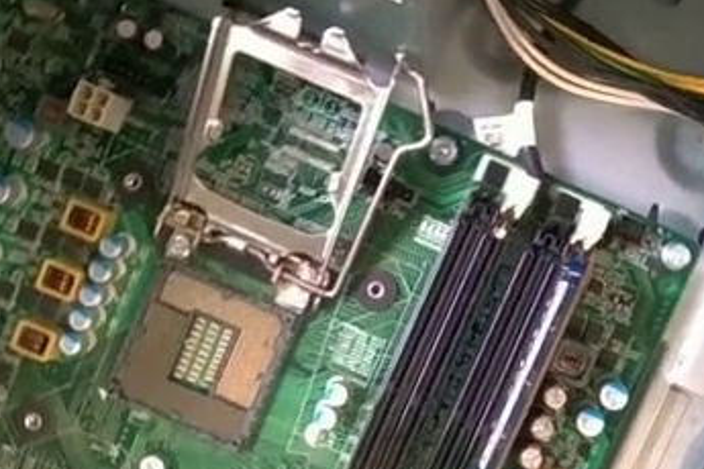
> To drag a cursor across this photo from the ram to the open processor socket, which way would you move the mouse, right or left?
Left
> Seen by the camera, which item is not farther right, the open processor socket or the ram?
The open processor socket
